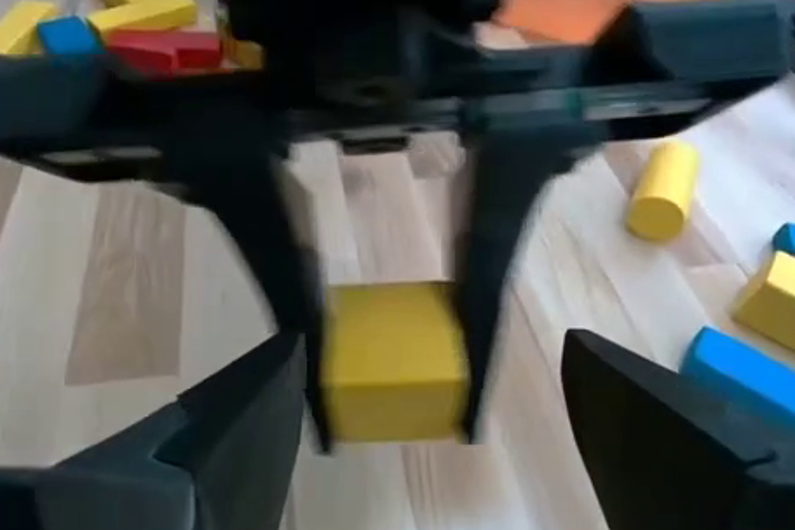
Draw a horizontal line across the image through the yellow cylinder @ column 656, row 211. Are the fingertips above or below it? below
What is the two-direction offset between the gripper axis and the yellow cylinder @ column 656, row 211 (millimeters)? 140 mm to the right, 28 mm down
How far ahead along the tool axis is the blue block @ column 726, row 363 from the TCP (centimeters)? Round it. about 13 cm
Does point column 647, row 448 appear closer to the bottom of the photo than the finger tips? yes
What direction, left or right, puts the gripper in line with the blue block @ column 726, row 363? right
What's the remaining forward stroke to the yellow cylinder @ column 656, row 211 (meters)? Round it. about 0.21 m
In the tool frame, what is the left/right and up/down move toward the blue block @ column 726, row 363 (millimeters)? 145 mm to the right, 77 mm down
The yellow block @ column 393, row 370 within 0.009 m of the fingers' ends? no
